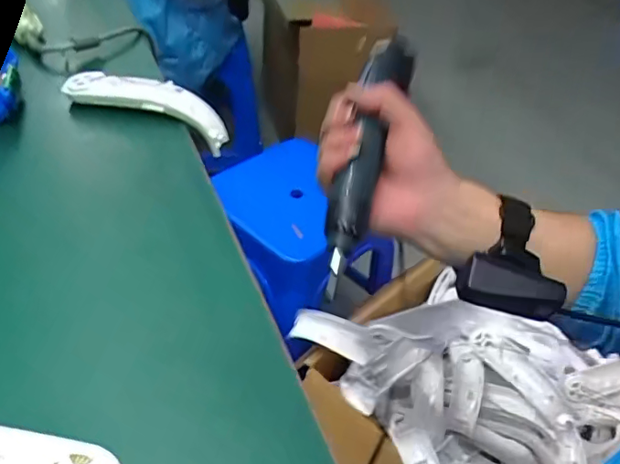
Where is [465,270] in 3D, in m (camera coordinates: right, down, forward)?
(0.117, 0.029, 0.392)

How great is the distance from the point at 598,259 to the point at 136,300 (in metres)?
0.359

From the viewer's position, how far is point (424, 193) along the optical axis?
398mm

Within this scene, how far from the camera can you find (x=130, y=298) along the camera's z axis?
42.6 cm

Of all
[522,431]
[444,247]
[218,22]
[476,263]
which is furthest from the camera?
[218,22]

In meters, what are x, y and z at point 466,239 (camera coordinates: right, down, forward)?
(0.119, 0.006, 0.397)

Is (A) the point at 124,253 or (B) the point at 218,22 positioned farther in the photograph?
(B) the point at 218,22

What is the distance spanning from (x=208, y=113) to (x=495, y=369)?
60.9 centimetres

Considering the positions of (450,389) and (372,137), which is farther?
(450,389)

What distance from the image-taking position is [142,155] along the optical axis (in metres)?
0.562

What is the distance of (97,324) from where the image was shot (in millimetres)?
423

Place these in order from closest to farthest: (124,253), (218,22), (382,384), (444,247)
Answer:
(444,247), (124,253), (382,384), (218,22)

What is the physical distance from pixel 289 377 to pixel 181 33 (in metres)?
1.079

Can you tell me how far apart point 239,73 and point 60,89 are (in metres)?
0.914

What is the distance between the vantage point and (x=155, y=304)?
16.55 inches

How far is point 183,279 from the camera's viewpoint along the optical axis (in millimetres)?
431

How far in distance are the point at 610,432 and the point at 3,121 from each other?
1.026 metres

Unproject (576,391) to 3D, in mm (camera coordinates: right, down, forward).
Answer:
(481, 288, 944)

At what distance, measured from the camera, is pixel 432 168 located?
1.312 ft

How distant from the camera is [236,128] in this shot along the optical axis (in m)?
1.709

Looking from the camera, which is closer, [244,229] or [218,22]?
[244,229]

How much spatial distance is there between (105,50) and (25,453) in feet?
1.951

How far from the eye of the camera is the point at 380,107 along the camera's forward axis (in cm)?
39.8
